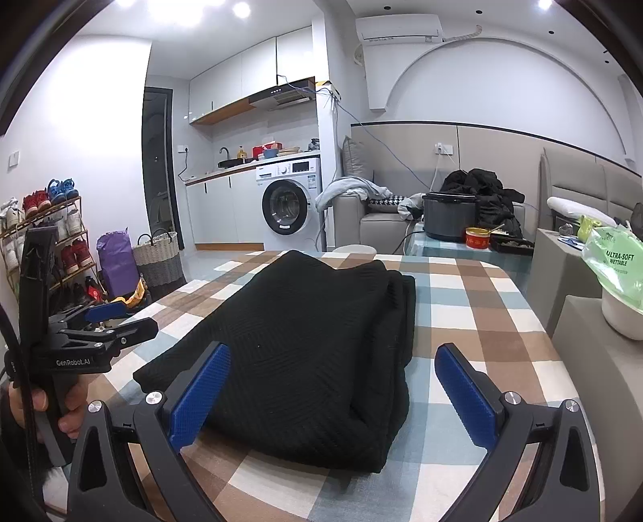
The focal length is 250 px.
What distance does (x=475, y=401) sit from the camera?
69 mm

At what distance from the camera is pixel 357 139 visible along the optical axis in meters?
2.129

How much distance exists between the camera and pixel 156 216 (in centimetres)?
241.1

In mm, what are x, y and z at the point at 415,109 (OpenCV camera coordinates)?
(808, -1655, 1888)

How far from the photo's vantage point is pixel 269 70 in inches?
67.95

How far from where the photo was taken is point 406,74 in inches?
68.83

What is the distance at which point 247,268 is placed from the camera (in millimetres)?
576

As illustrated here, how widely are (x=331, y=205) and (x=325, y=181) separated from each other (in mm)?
290

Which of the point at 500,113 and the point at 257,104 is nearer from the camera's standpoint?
the point at 500,113

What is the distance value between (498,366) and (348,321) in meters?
0.188

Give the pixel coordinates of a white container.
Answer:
[619,313]

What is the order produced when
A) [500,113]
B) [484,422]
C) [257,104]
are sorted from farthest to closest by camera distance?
[257,104]
[500,113]
[484,422]

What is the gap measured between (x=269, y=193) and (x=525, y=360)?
2.088 m

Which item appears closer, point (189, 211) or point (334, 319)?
point (334, 319)

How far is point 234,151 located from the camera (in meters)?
2.534

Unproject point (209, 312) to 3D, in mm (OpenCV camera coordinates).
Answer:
(-205, 55, 373)

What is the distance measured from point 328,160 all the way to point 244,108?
141.7 cm

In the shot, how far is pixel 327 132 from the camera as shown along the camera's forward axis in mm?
1727
